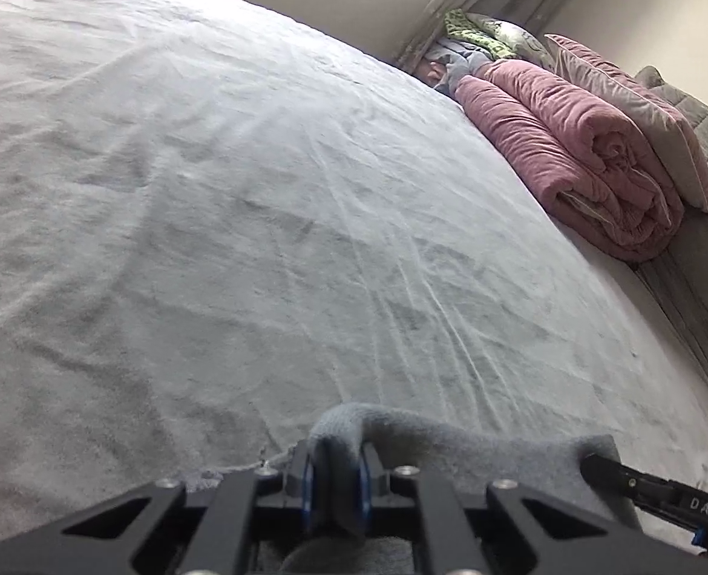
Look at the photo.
What's the distance to the spot at pixel (264, 112) from the camera position (centimetres)? Digits only.
47.1

Based on this photo, what's the distance between the spot at pixel (707, 302) and the spot at pixel (627, 335) (centimetres)? Digits only.
56.0

Work out how far the spot at pixel (264, 112) is from the spot at pixel (61, 324). I need it in centimetres. Digits only.
36.9

Please compare the spot at pixel (115, 473) and the spot at pixel (61, 324) and say which is nearer to the camera.
spot at pixel (115, 473)

If you measured from the camera, would the spot at pixel (627, 335) or the spot at pixel (707, 302) be closer?
spot at pixel (627, 335)

distance camera the spot at pixel (181, 30)
I need it in centimetres. Digits only.
59.3

In this picture, how far from the camera is the spot at pixel (650, 522) (centimetres)? Digits only.
31.4

